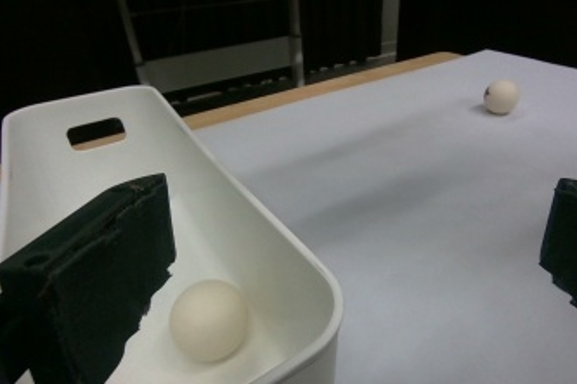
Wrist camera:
Question: Drawing a vertical divider line midway between the smaller ball at (501, 92) and the cream-white ball at (208, 317), which side of it is the smaller ball at (501, 92) on, right or left?
Answer: right

Question: If the smaller ball at (501, 92) tows the cream-white ball at (208, 317) behind it, which way is the pair heading in the image, left or right?
Answer: right

Question: If the image is revealed gradually from the bottom up, which of the cream-white ball at (208, 317) or the smaller ball at (501, 92) appears first?
Answer: the cream-white ball

